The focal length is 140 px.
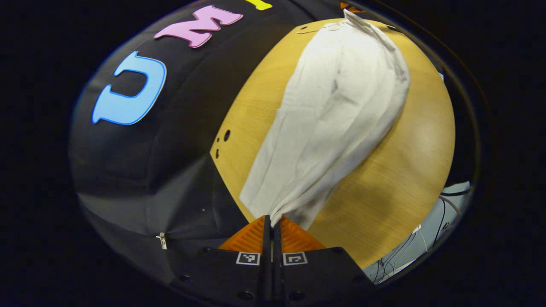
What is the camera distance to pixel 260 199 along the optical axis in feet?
0.895

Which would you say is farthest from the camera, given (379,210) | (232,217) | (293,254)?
(232,217)

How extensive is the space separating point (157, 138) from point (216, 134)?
0.304 m

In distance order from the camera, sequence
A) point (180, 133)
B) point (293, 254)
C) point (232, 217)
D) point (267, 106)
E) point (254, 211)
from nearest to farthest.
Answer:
1. point (293, 254)
2. point (254, 211)
3. point (267, 106)
4. point (180, 133)
5. point (232, 217)

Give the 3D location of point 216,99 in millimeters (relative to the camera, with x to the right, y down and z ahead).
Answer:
(-250, -295, 509)

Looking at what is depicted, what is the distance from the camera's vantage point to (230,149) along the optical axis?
457 mm

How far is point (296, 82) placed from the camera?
30.1 centimetres

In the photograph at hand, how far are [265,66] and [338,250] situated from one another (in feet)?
2.293

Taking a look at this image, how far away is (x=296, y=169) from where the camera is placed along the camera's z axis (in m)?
0.223

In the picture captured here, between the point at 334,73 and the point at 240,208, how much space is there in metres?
0.430

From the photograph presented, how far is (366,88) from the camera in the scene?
16.9 centimetres

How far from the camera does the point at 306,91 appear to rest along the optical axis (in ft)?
0.880

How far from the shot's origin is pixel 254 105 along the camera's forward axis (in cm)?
42.6

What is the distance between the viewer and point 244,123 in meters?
0.440

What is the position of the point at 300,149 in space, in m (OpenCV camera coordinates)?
(0.048, -0.020, 0.236)

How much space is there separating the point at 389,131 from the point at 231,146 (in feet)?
1.459

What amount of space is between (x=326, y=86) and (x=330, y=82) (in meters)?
0.014

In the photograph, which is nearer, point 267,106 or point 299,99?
point 299,99

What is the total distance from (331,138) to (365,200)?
0.113 meters

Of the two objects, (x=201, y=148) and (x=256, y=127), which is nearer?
(x=256, y=127)

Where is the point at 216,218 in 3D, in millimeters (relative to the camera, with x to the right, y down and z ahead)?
(-267, 320, 547)

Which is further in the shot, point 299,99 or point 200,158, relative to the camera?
point 200,158

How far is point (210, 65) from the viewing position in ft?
1.246
